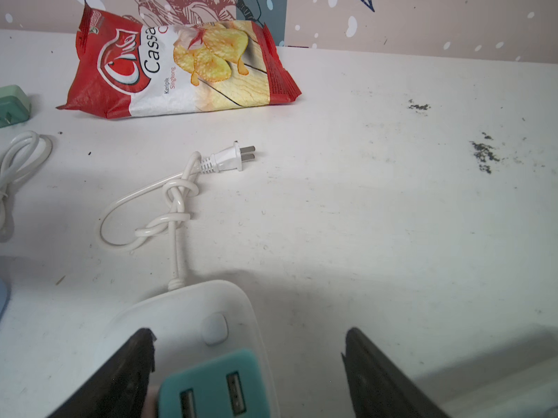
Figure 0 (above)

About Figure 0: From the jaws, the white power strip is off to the left as seen in the photo.
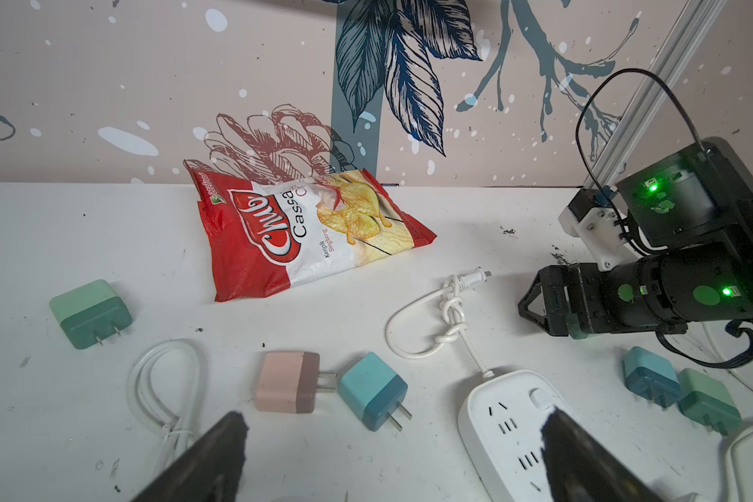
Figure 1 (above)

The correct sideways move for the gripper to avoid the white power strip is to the left.
